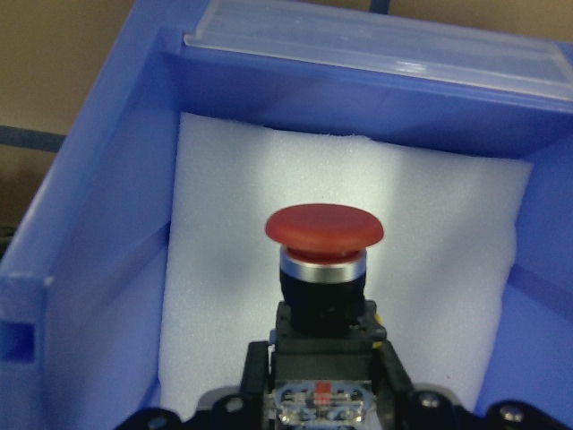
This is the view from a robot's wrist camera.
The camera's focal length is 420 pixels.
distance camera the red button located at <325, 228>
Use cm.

~14.0 centimetres

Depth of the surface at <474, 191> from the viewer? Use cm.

~20.7 centimetres

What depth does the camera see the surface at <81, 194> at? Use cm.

~10.7 centimetres

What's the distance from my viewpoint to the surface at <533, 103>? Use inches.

~6.5 inches

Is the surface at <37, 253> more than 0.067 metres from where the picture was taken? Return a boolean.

true

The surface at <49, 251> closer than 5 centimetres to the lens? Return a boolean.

false

